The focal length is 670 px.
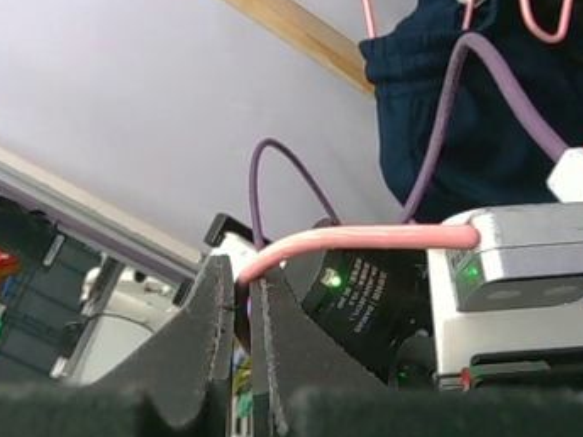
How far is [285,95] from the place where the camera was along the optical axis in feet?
2.469

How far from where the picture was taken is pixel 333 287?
290 millimetres

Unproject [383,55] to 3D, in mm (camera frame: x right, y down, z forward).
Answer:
(62, -111, 450)

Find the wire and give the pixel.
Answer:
(372, 237)

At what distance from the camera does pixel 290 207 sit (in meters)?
0.843

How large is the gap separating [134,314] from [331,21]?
2.058 feet

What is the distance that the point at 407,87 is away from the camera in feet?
1.500

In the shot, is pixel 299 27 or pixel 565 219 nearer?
pixel 565 219

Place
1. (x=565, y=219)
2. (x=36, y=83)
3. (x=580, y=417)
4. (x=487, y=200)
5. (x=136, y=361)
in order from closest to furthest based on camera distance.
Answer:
(x=580, y=417) → (x=136, y=361) → (x=565, y=219) → (x=487, y=200) → (x=36, y=83)

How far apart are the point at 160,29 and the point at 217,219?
0.807 ft

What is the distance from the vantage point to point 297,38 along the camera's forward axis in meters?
0.532

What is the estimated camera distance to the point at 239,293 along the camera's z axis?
11.7 centimetres

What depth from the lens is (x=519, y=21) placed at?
1.658ft

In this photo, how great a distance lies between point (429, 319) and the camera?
30.2 centimetres

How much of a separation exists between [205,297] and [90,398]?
79 millimetres

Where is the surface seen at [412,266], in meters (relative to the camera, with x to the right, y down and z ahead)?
(0.055, 0.022, 0.310)

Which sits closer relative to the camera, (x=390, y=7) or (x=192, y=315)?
(x=192, y=315)

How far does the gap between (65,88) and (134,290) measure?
0.444 m
